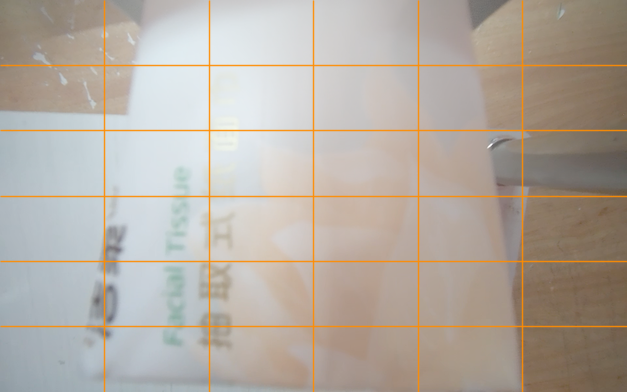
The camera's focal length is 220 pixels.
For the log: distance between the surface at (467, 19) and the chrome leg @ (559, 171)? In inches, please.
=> About 3.3 inches apart.
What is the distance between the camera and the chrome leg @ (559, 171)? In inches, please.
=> About 3.8 inches.
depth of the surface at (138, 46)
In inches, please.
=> 6.9 inches.
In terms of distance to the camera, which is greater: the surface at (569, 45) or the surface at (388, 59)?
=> That would be the surface at (569, 45).
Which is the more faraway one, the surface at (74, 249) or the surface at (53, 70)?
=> The surface at (53, 70) is the farther one.
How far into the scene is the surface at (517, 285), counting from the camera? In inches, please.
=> I'd estimate 8.5 inches.
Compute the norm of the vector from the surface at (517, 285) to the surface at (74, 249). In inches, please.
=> About 14.3 inches apart.
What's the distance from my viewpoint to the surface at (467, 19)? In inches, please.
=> Roughly 2.4 inches from the viewpoint.
